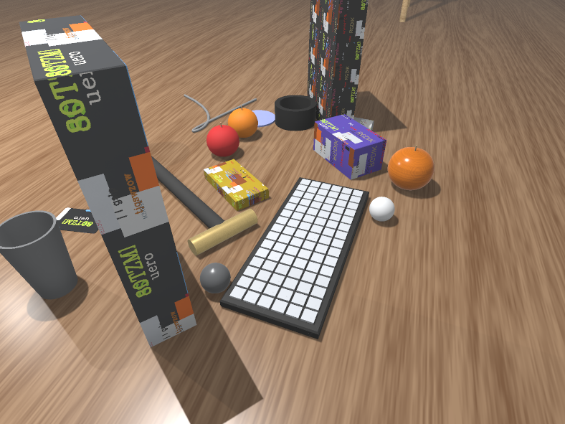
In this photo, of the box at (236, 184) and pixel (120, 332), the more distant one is the box at (236, 184).
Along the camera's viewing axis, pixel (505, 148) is 30.6 in out.
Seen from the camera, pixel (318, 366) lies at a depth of 15.8 in.
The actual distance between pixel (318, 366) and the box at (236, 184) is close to 13.7 in.
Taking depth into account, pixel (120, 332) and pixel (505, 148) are 31.6 in apart.
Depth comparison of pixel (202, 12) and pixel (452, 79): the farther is pixel (202, 12).
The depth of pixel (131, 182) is 11.8 in.
